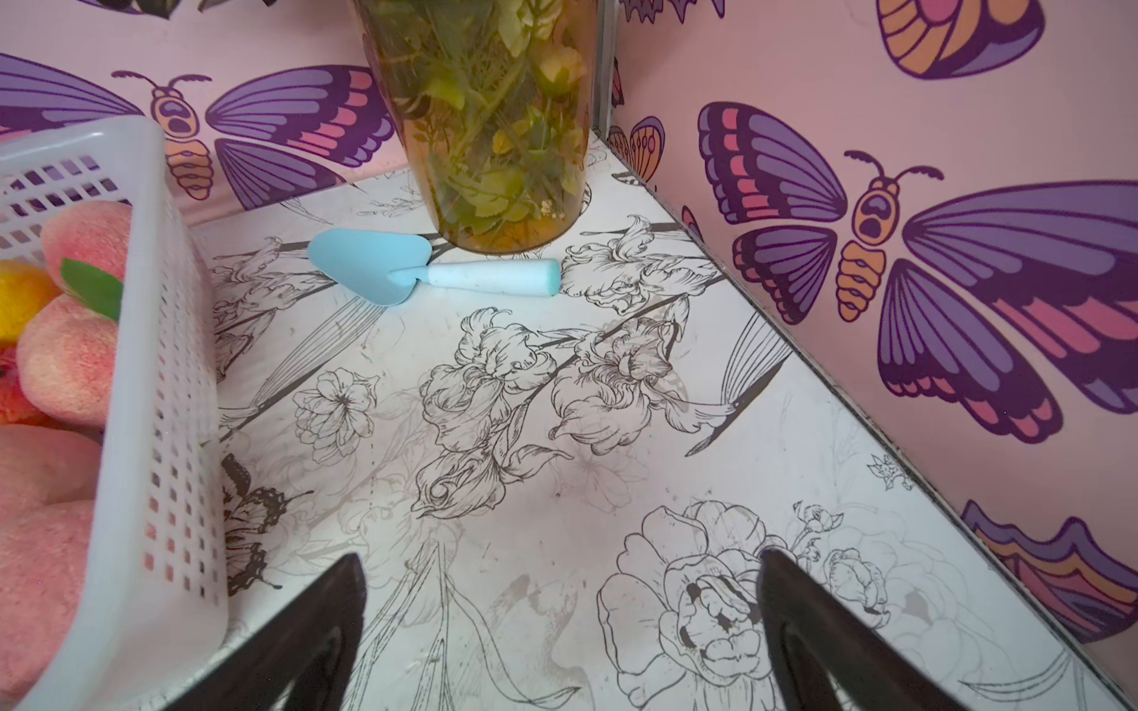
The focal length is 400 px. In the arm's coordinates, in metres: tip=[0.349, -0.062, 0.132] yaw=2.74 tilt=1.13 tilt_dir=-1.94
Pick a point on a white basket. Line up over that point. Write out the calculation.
White basket: at (153, 368)
Going straight down, the gripper lands at: (576, 631)
Gap right in the image ≈ -0.169 m
Gap up in the image ≈ 0.075 m
Image right, in the arm's axes = (cos(yaw), sin(yaw)) = (cos(2.74), sin(2.74)) = (-0.920, 0.391)
Image up, in the arm's axes = (-sin(yaw), cos(yaw)) = (-0.391, -0.920)
Move = gap right × image right + gap up × image up = -0.169 × (-0.920, 0.391) + 0.075 × (-0.391, -0.920) = (0.126, -0.135) m
New position = tip + move = (0.349, -0.062) + (0.126, -0.135) = (0.475, -0.197) m
Length of the move = √(0.126² + (-0.135)²) = 0.185 m
Lined up before the move (within 0.02 m)? 0.185 ≥ 0.02, so no
